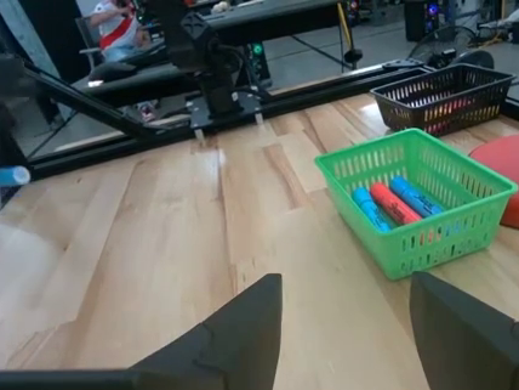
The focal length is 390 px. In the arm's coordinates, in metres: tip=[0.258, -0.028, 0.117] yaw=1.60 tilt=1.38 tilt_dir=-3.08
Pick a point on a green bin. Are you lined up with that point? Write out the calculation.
Green bin: at (418, 201)
Going straight down, the gripper lands: below the image
Offset right in the image ≈ 0.068 m
Offset up in the image ≈ 0.232 m
Image right, in the arm's axes = (cos(yaw), sin(yaw)) = (cos(1.60), sin(1.60)) = (-0.029, 1.000)
Image up, in the arm's axes = (-sin(yaw), cos(yaw)) = (-1.000, -0.029)
Move = offset right × image right + offset up × image up = 0.068 × (-0.029, 1.000) + 0.232 × (-1.000, -0.029) = (-0.234, 0.061) m
Goal = tip + move = (0.258, -0.028) + (-0.234, 0.061) = (0.024, 0.033) m
Length of the move = √((-0.234)² + 0.061²) = 0.242 m
Lined up (within 0.02 m)? 0.242 ≥ 0.02, so no
